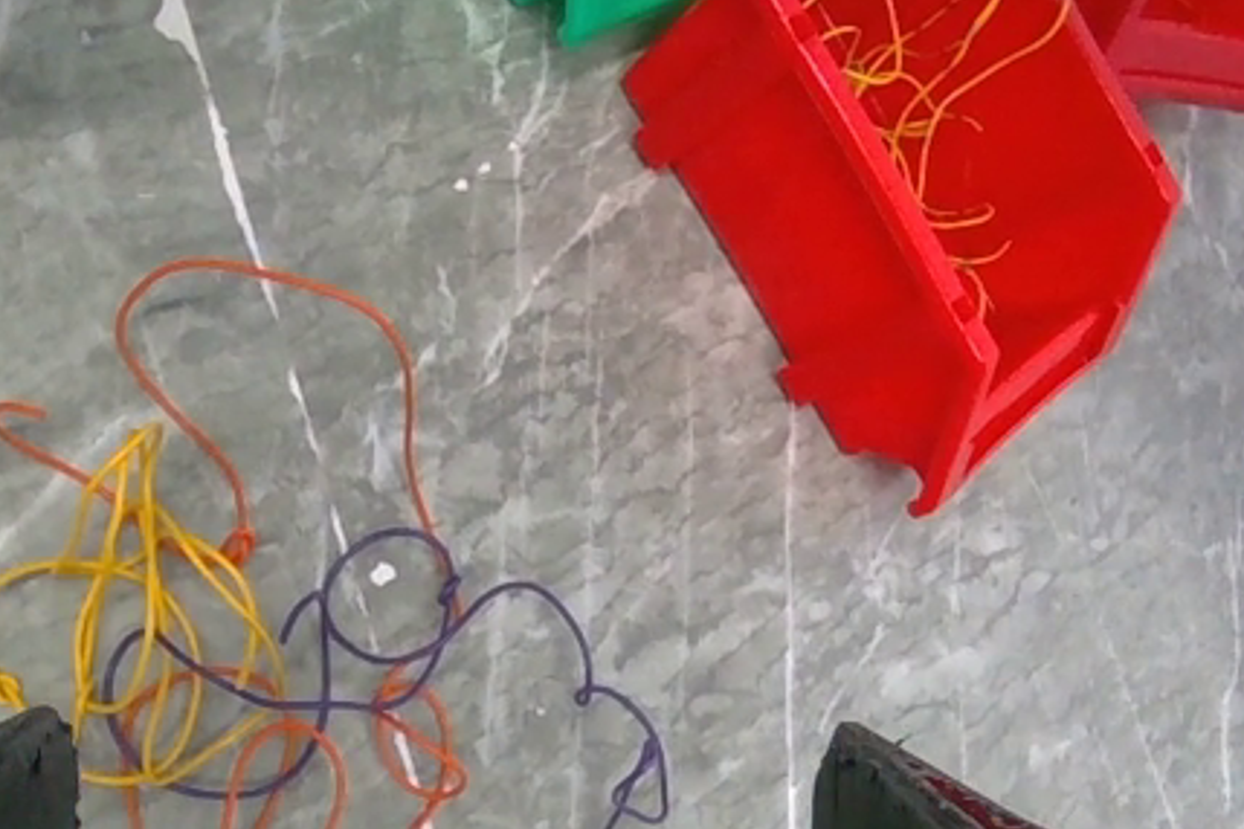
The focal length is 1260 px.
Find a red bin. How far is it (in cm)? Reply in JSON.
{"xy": [938, 259], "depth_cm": 34.5}
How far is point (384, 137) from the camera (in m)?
0.365
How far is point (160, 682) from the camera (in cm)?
31.0
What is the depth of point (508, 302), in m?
0.375
